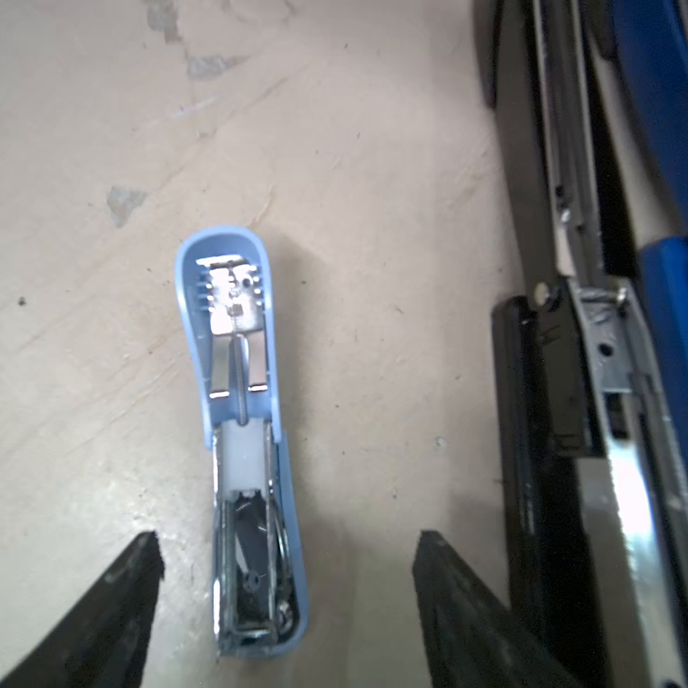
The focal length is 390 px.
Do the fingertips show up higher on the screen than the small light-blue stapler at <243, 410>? no
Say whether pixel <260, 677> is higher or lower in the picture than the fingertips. lower
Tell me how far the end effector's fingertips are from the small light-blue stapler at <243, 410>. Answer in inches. around 1.5 inches
